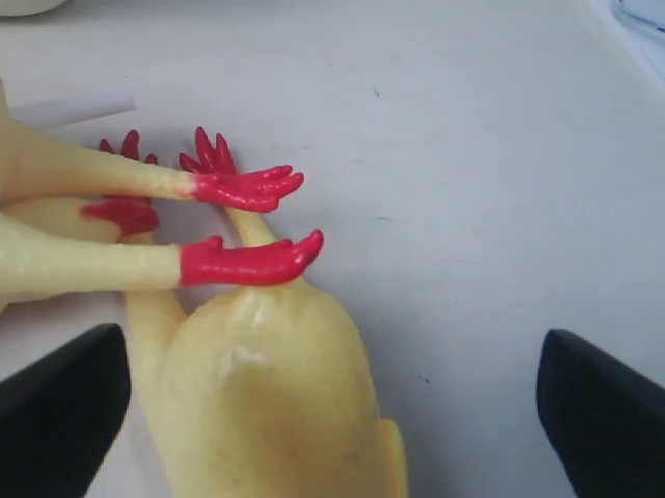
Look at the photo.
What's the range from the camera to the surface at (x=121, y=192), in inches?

I'd estimate 8.1 in.

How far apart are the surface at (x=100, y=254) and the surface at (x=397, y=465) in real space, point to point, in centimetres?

My estimate is 12.5 cm.

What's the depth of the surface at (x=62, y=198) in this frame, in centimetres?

About 19.4 cm from the camera.

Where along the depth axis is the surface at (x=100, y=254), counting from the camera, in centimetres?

Roughly 15.3 cm.

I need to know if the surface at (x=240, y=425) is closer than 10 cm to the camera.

No

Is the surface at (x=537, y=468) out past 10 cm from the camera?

Yes

